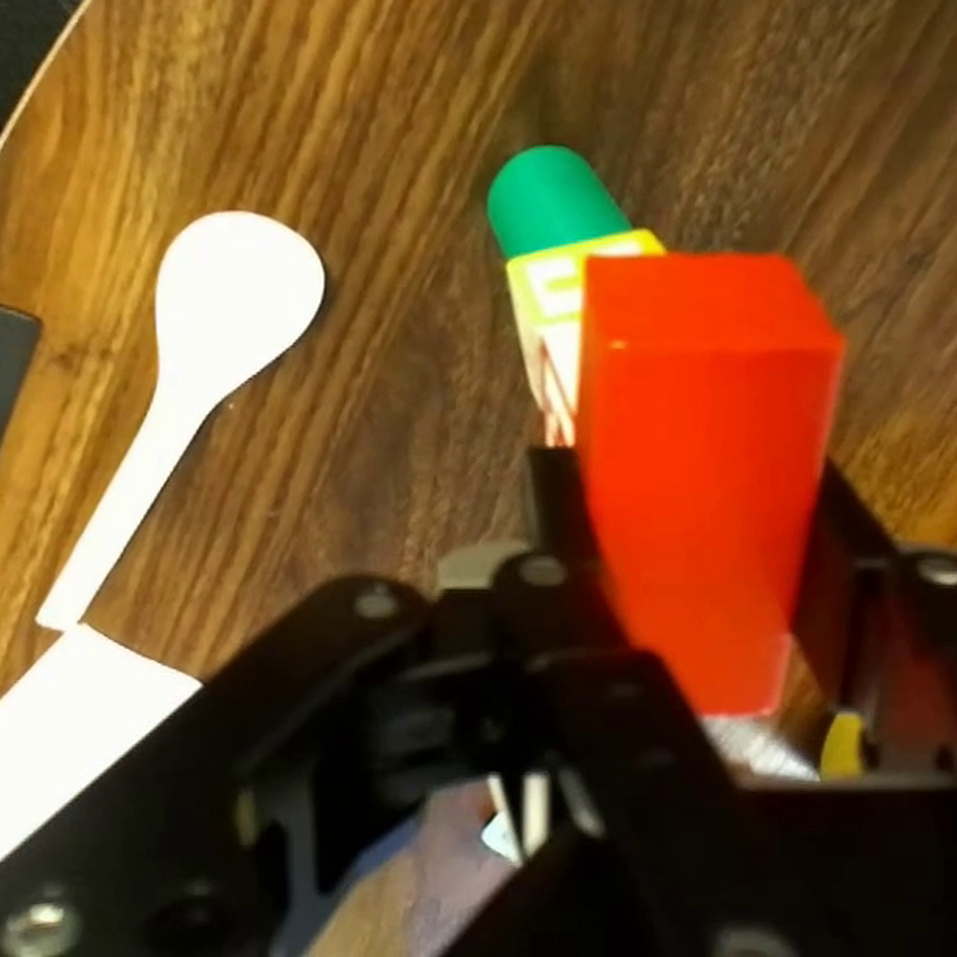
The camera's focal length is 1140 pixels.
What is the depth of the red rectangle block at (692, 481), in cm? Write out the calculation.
Real size ≈ 3.0 cm
Edges: (584, 474), (816, 490)
Size in the image = √((816 - 584)² + (490 - 474)²) = 233 px
Distance = focal length · real size / size in the image = 1140 · 3.0 / 233 = 14.7 cm
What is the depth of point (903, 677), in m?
0.12
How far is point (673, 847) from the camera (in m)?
0.08
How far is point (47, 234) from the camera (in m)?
0.27
